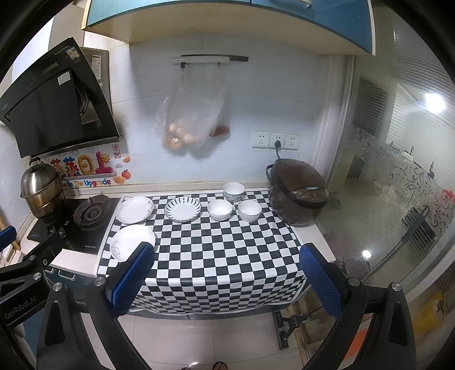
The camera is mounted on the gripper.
Suppose the burner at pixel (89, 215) gets bumped leftward in the photo. Does that move it toward the centre? -> no
Is a leftward sweep from the image centre the one that risks meeting the burner? -> yes
